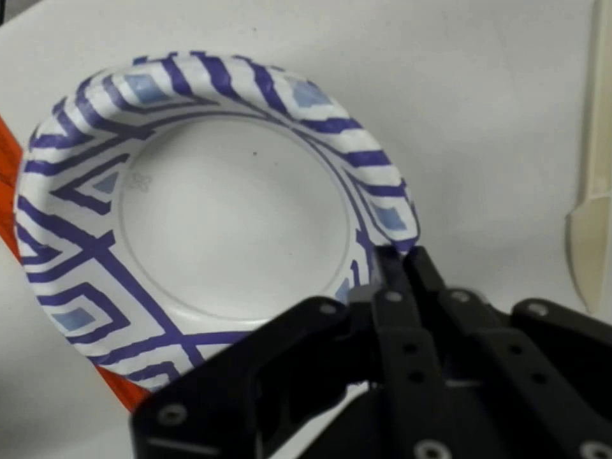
The point at <46, 160> is how far from the camera?
Answer: 157 millimeters
What's the z-distance of the plastic knife located at <599, 160> from the camera?
Answer: 199 millimeters
What's the camera depth reading for the point at <333, 109>?
Answer: 143 millimeters
From the camera, how far is the point at <181, 80>?
Answer: 139 millimeters
please estimate depth for the point at <415, 192>
Answer: 206 millimeters
Looking at this photo, is the point at <9, 48> or the point at <463, 228> farther from where the picture was taken?
Answer: the point at <463, 228>
What's the z-distance of the point at <349, 211> from the camera?
Answer: 195 millimeters
